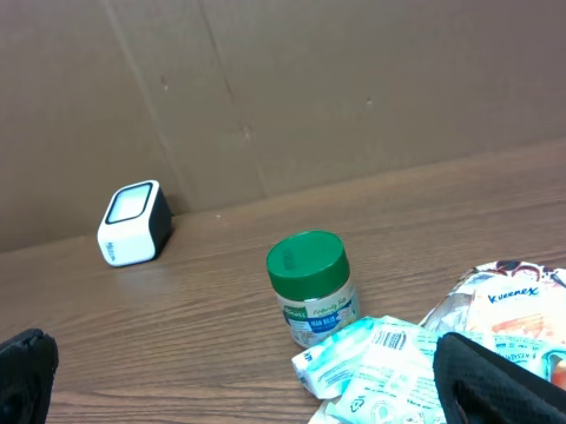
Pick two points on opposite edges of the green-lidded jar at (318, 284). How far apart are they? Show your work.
Real size: about 5.8 cm
Edge pixels: (279, 298), (349, 274)
Apparent size = sqrt((349 - 279)^2 + (298 - 274)^2) = 74 px
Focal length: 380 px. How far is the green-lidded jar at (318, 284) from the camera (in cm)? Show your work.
Depth = focal length * real size / apparent size = 380 * 5.8 / 74 = 29.8 cm
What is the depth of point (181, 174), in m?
0.67
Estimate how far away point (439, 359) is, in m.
0.09
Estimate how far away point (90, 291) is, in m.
0.55
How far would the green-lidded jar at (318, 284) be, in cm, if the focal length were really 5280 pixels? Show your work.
Depth = focal length * real size / apparent size = 5280 * 5.8 / 74 = 413.8 cm
